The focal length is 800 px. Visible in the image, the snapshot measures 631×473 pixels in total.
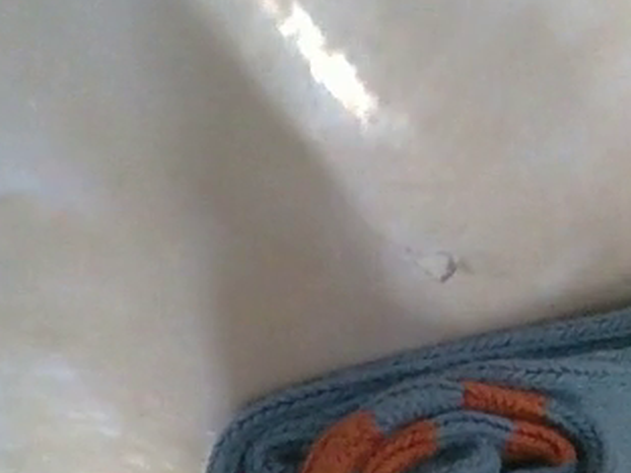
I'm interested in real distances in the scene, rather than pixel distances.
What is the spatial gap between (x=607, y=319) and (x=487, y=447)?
0.075 ft

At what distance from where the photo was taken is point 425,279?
0.08m

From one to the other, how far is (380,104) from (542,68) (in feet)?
0.05

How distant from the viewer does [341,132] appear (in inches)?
2.64

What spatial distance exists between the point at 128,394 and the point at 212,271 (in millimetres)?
16

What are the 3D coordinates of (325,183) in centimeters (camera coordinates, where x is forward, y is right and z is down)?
(7.0, 0.1, -0.4)

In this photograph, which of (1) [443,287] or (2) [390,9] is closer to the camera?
(2) [390,9]

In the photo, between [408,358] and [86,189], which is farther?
[408,358]

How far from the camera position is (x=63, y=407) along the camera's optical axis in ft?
0.25

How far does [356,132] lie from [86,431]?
1.55 inches

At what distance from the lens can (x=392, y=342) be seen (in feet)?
0.28

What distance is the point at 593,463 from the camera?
0.09 meters

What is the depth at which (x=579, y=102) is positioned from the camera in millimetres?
74

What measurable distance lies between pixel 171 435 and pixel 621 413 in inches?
2.13

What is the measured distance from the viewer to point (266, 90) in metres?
0.06

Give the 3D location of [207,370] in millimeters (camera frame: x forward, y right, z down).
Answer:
(79, -11, 13)

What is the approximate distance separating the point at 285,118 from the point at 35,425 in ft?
0.12

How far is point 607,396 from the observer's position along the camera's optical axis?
0.308 feet

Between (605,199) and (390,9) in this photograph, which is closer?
(390,9)

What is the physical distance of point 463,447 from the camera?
85 millimetres

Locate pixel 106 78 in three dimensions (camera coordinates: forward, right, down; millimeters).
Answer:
(57, -15, -11)
